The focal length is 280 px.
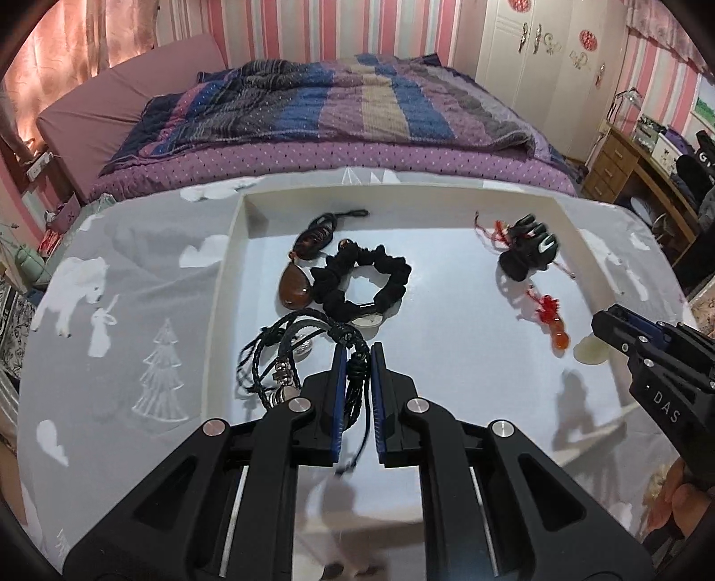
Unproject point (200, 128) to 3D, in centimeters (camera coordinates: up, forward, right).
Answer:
(65.7, 88.6, -65.8)

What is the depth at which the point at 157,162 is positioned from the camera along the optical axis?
0.82 meters

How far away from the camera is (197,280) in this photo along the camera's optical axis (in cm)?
20.2

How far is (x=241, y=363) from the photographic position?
0.17 m

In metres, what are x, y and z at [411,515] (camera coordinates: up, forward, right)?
(-0.134, 0.116, 0.031)

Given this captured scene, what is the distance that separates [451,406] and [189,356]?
0.18 m

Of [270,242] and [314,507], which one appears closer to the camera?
[314,507]

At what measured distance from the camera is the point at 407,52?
1854 millimetres

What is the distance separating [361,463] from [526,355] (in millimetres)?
141

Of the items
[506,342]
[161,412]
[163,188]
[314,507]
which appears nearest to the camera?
[314,507]

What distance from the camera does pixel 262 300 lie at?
195 millimetres

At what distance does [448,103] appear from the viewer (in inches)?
41.07

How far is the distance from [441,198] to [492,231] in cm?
6.4

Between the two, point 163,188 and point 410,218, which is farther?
point 163,188

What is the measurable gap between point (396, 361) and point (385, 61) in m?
2.35

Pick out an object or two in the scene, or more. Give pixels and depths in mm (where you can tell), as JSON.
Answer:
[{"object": "striped quilt", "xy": [358, 107], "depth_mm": 941}, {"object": "black scrunchie", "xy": [367, 282], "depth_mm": 208}, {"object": "bench", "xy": [134, 313], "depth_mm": 181}, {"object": "orange bead", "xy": [555, 323], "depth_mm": 184}, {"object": "black cord", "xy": [319, 234]}, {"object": "shallow white tray", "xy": [233, 250], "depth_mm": 190}]

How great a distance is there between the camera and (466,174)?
84.6cm

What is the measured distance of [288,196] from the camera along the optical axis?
224mm
